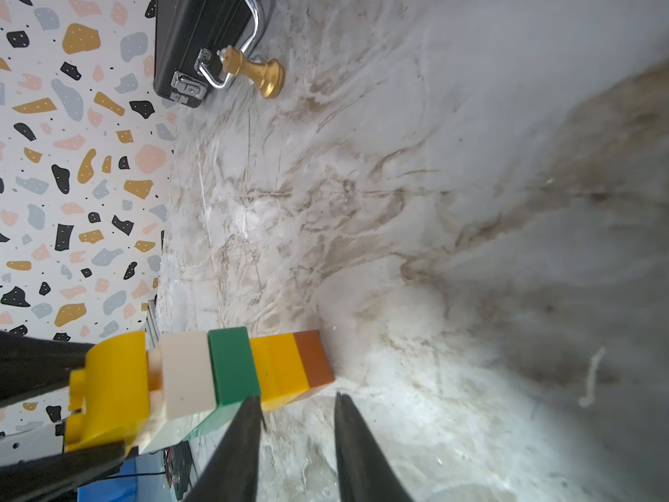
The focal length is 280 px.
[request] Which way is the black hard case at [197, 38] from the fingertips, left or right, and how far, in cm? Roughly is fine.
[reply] Left 11cm
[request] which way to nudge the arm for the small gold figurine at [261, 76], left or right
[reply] Left
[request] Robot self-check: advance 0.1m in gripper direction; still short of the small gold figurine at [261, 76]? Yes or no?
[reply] Yes
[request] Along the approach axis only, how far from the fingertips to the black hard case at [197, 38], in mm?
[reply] 305mm
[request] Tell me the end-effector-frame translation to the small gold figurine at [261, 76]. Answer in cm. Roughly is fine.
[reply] Left 3cm, up 10cm and forward 20cm
